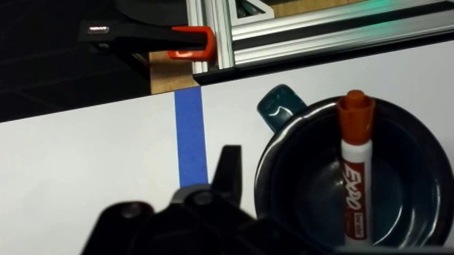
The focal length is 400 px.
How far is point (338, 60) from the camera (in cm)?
32.8
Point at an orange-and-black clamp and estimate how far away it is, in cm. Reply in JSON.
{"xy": [113, 36], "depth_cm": 31.6}
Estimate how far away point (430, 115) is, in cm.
30.0
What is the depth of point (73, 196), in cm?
32.9
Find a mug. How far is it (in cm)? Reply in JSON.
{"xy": [299, 190], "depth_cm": 27.2}
